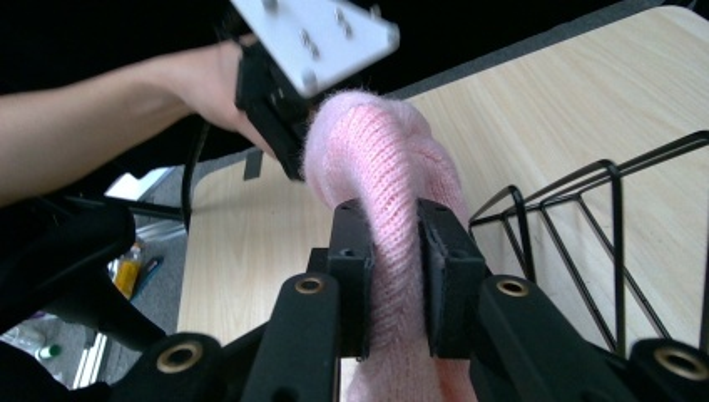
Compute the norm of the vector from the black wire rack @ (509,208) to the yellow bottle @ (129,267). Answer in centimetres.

~132 cm

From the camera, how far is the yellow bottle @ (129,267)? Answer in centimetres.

~125 cm

